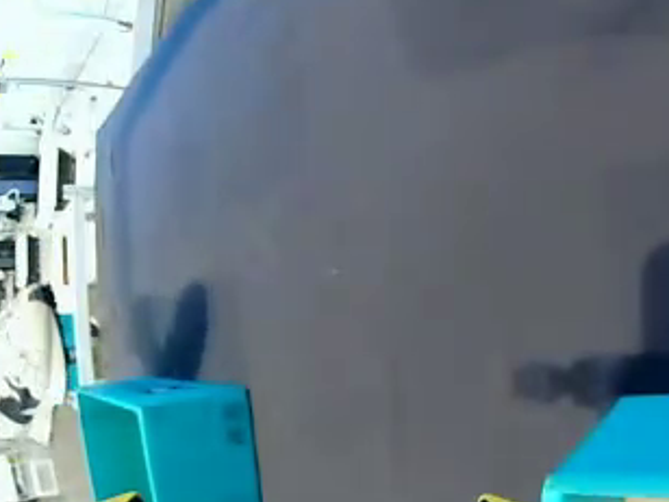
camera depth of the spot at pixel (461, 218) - 33.4 centimetres.
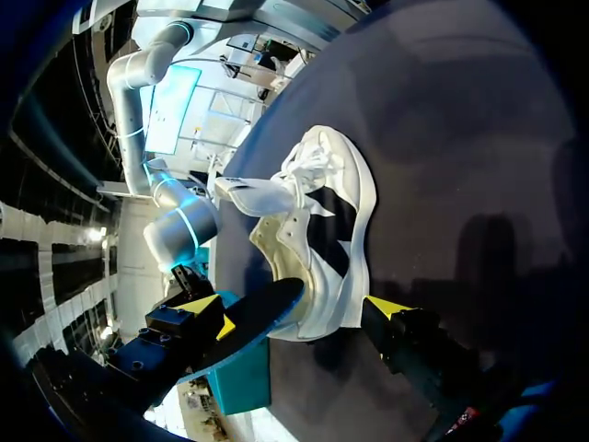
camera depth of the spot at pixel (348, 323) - 19.7 centimetres.
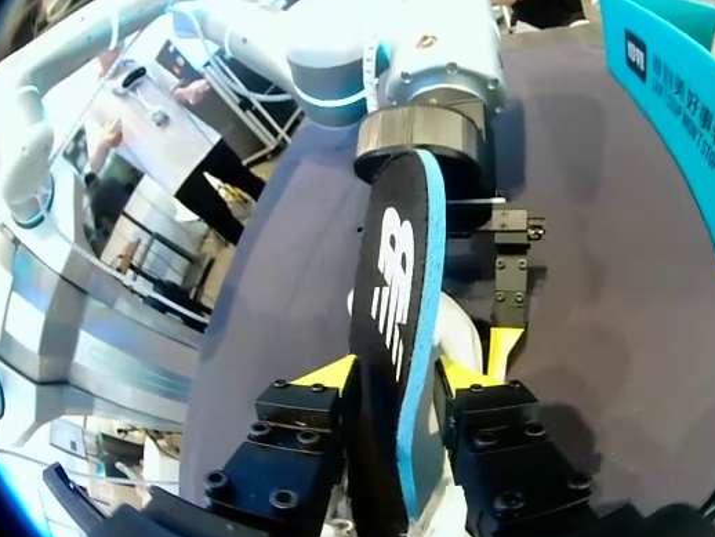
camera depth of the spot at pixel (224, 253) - 229.7 centimetres.
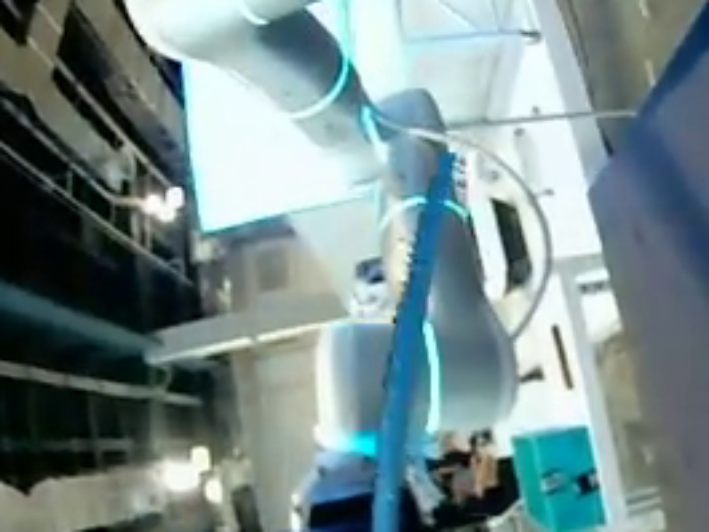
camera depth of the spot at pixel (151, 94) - 639.9 centimetres.
